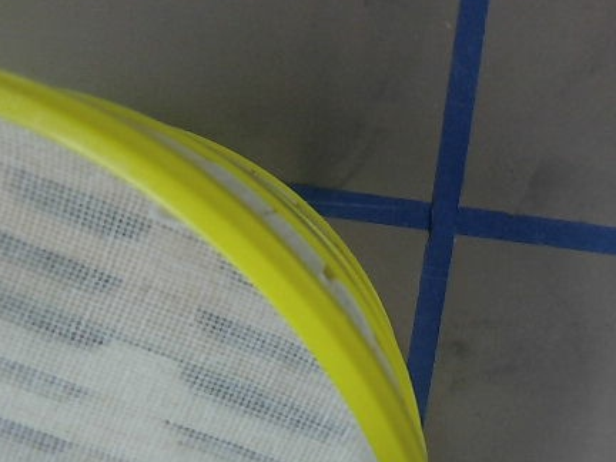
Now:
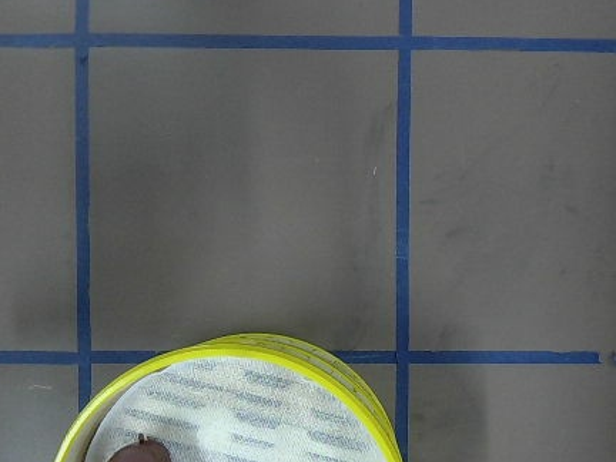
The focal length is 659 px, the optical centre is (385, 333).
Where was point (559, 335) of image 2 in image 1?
out of view
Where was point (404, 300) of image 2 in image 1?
[465, 89]
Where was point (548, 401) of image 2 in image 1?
out of view
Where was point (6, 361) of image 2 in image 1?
out of view
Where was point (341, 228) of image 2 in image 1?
out of view
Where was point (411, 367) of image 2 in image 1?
[458, 242]
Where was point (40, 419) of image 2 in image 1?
out of view
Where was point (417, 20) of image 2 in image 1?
out of view
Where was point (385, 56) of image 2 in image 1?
out of view
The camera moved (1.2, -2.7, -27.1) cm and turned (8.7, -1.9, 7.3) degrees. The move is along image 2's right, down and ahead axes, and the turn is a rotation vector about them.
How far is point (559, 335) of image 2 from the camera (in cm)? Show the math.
Match in image 1: out of view, so can't triangulate
Estimated depth ~ 51.2 cm
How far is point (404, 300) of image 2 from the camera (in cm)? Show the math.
Match in image 1: (465, 89)
Lens distortion: small
With the camera's turn undone = (465, 89) rotated by (-8.7, 1.9, -7.3) degrees = (459, 188)
Parallax in y = 188 - 300 = -112 px
Pixels from centre = 188 - 333 = -145 px
Depth = (focal length * move down - pixels from centre * move ahead) / parallax = (659 * (-2.7) - (-145) * (-27.1)) / (-112) = (-1779.3 - 3929.5) / (-112) = -5708.8 / (-112) = 51.0 cm
